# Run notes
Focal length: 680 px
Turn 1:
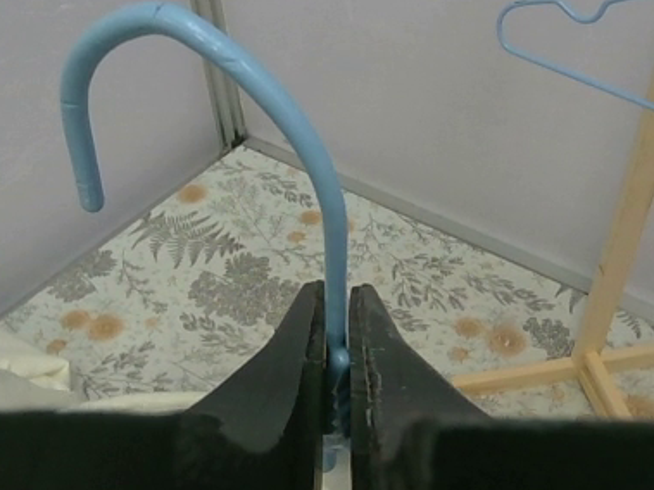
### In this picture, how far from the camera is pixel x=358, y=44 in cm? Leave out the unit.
79.1

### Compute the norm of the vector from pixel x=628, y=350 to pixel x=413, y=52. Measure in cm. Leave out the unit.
39.0

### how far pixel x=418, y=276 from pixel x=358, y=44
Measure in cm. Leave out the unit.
28.5

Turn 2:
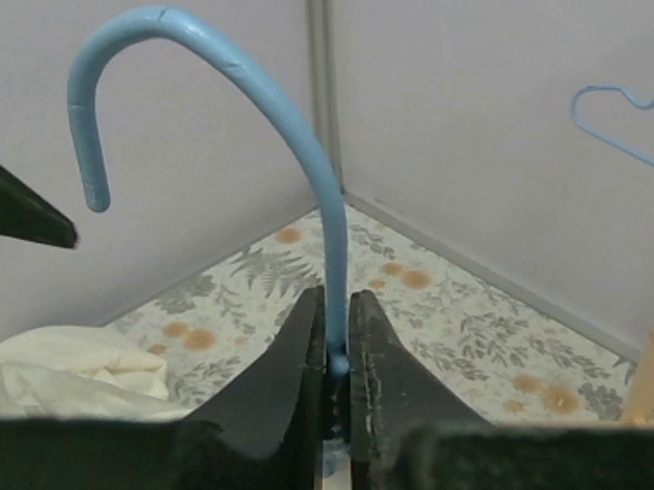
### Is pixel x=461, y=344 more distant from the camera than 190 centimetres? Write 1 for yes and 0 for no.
0

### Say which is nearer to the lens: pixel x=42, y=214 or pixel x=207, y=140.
pixel x=42, y=214

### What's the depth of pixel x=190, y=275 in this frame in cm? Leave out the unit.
99.1

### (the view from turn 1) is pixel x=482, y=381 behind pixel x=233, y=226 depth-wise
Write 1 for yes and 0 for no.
0

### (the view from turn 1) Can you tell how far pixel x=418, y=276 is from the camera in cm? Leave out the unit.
79.6

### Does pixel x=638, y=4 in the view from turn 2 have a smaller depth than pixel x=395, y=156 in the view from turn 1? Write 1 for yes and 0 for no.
1

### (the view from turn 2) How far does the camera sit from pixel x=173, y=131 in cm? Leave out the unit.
90.8

